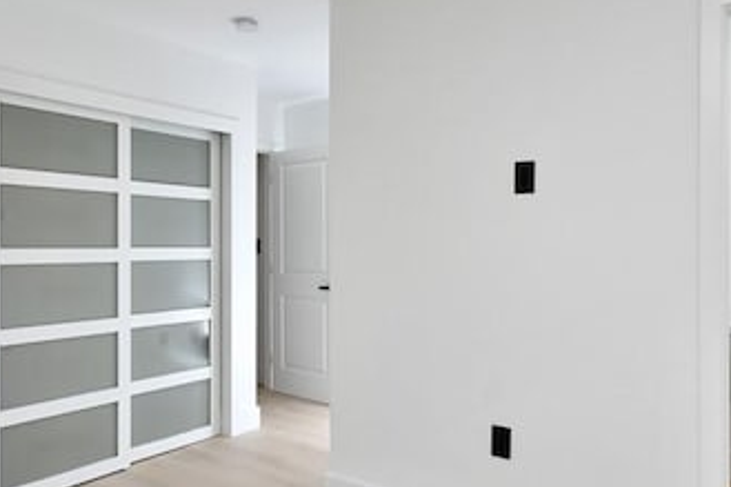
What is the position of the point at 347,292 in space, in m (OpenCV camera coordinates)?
(-0.09, 0.24, 3.07)

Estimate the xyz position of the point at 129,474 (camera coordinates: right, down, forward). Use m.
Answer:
(-1.30, 1.27, 3.43)

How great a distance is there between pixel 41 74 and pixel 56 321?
4.08 ft

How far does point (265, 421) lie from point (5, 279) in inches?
84.9

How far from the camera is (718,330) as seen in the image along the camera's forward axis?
2187mm

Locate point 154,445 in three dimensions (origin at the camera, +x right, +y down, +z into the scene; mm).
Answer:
(-1266, 1206, 3732)

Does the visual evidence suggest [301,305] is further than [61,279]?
Yes

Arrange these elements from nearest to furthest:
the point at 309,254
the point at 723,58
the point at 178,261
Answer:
1. the point at 723,58
2. the point at 178,261
3. the point at 309,254

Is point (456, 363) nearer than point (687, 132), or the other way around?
point (687, 132)

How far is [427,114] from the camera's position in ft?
9.29

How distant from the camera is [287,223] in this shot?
211 inches

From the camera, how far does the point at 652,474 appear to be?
2.31 meters

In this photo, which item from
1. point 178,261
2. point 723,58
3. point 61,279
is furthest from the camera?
point 178,261

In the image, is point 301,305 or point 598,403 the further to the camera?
point 301,305

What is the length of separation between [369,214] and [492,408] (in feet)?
3.32

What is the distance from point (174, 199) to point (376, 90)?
5.27 feet

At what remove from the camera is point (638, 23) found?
92.6 inches

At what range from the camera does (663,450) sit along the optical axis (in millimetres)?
2290

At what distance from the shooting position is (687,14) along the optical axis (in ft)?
7.42

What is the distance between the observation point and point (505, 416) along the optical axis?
2.62 m

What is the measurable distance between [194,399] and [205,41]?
2.21m

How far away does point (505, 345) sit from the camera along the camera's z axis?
2.62m

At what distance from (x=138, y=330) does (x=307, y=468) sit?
126cm
